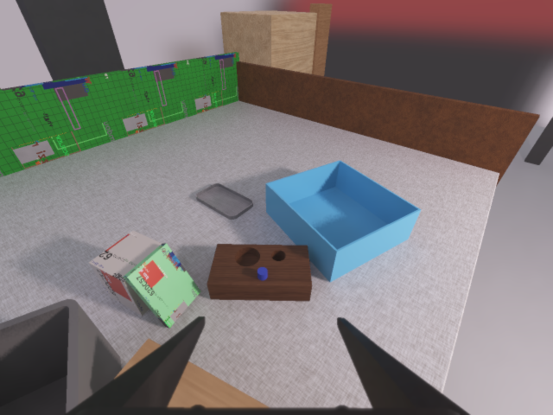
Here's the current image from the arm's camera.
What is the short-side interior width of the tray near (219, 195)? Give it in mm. 71
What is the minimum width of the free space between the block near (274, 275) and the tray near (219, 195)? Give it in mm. 111
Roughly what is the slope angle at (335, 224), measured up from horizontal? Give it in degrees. 0
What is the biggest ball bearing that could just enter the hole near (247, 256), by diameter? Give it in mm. 42
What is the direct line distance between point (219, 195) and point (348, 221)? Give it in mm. 306
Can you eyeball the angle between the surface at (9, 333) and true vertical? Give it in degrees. 0
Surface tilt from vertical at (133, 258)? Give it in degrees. 90
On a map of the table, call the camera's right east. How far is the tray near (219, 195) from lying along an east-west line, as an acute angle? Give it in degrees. 38
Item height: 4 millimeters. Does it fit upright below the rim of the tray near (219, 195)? Yes.
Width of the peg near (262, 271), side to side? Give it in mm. 15
